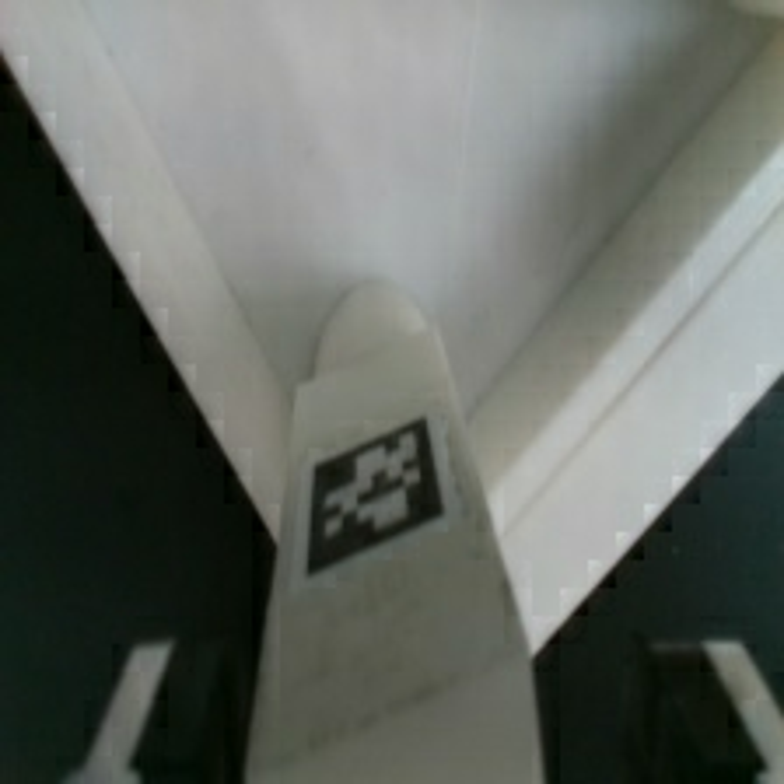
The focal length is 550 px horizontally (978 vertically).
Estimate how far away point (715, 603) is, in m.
0.174
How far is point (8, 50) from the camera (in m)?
0.098
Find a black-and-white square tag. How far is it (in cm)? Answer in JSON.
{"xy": [372, 495], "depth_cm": 8.8}
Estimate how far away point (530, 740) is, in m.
0.060
